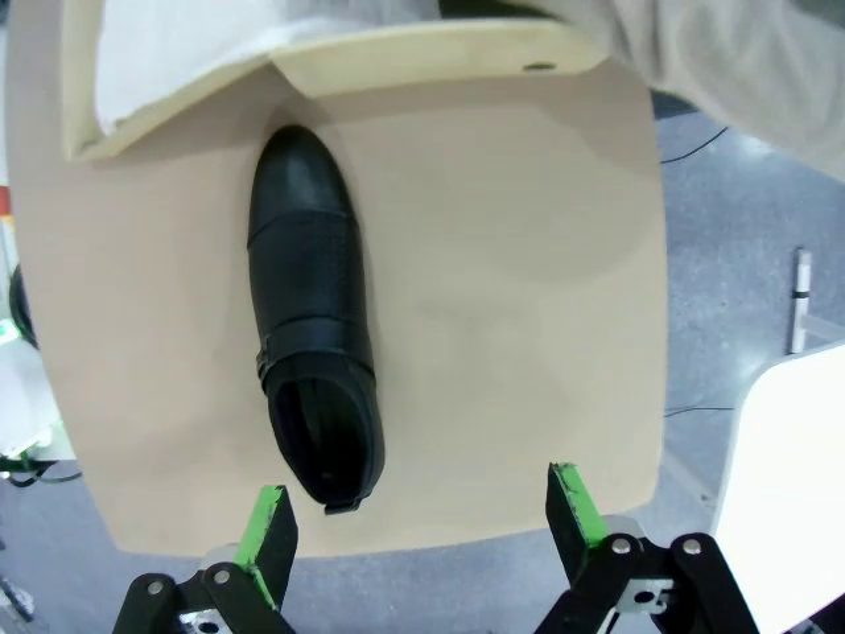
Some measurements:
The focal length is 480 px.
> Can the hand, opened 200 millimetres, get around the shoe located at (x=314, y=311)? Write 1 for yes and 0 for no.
1
